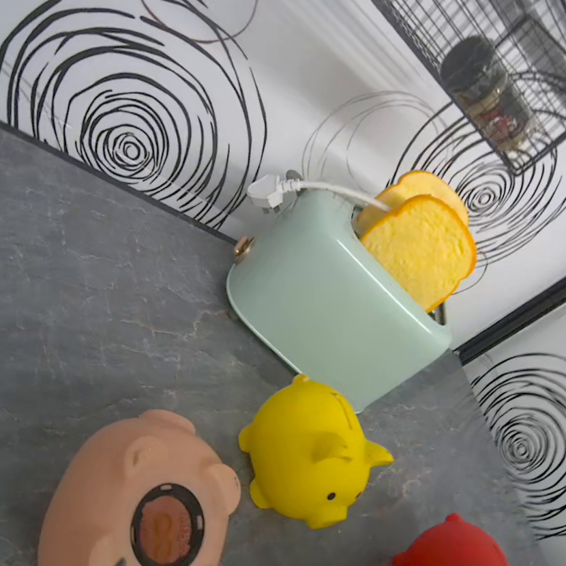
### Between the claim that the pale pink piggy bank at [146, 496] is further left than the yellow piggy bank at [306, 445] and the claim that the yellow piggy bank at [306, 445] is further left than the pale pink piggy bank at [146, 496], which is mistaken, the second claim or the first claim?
the second claim

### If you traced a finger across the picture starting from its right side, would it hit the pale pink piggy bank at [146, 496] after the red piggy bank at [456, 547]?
yes

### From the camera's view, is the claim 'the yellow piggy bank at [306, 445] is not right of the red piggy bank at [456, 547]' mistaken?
no

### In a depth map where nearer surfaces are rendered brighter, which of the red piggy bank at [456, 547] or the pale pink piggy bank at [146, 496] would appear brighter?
the pale pink piggy bank

